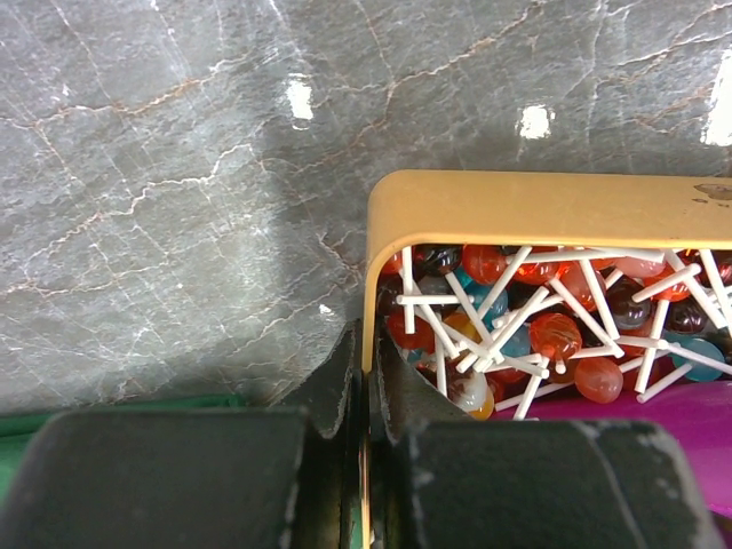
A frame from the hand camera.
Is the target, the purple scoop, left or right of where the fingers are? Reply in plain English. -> I'm going with right.
